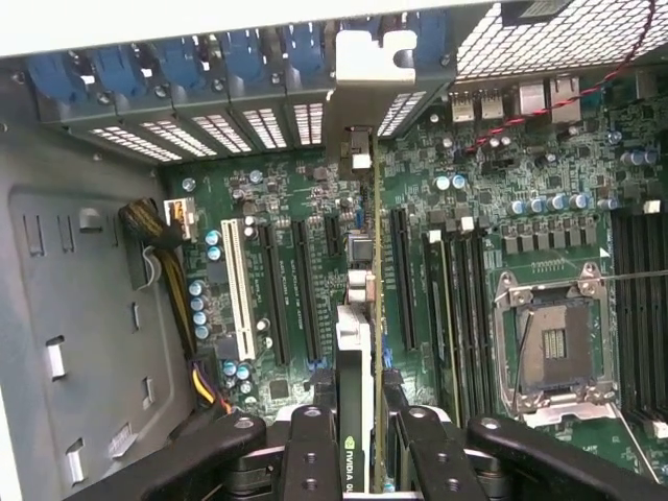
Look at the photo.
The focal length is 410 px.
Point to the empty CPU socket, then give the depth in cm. (552, 344), 26.9 centimetres
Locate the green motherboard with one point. (491, 209)
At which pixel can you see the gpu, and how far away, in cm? (353, 344), 13.3 centimetres
